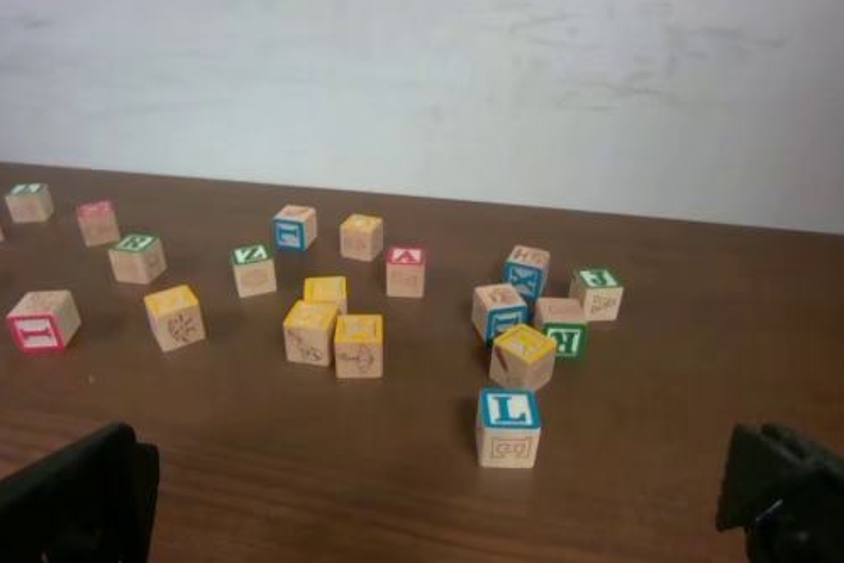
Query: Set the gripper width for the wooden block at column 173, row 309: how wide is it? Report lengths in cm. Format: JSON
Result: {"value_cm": 3}
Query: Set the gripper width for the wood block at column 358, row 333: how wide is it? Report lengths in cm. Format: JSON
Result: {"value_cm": 3}
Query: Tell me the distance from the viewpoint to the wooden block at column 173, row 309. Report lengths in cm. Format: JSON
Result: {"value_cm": 38}
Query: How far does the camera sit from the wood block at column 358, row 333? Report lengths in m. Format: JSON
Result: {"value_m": 0.36}
